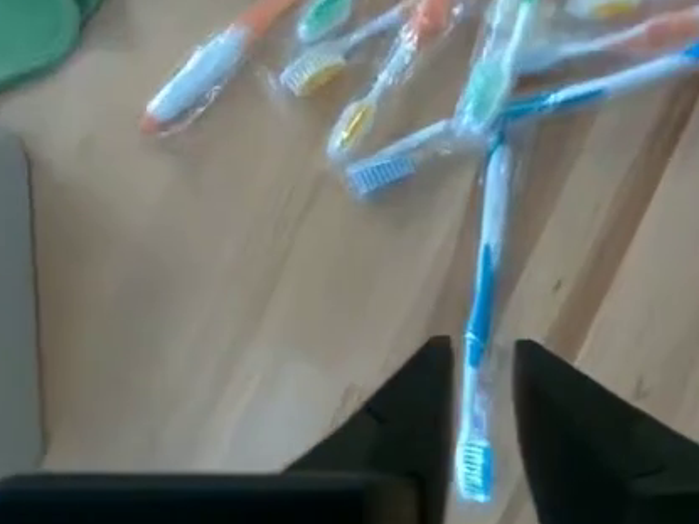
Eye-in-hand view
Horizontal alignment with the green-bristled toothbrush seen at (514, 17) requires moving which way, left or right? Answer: right
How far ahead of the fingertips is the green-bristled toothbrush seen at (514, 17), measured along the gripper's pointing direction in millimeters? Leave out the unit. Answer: 173
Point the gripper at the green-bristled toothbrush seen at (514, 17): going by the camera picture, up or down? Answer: up
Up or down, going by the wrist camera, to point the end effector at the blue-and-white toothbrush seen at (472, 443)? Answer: down
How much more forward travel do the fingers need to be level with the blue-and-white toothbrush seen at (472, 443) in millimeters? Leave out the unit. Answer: 127
